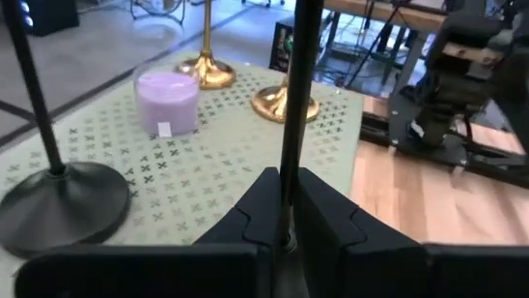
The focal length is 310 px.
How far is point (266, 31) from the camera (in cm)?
402.9
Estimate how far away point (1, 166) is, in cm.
20.8
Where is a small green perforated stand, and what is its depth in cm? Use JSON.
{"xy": [237, 146], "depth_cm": 25.7}
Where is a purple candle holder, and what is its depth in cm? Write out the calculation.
Position in the image: (167, 103)
Opposite edges: (137, 105), (198, 98)
Size in pixels = √((198 − 137)² + (105 − 98)²) = 61 px
Actual size ≈ 4.7 cm
Depth = focal length × actual size ÷ size in pixels = 310 × 4.7 ÷ 61 = 23.9 cm
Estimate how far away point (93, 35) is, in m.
3.376
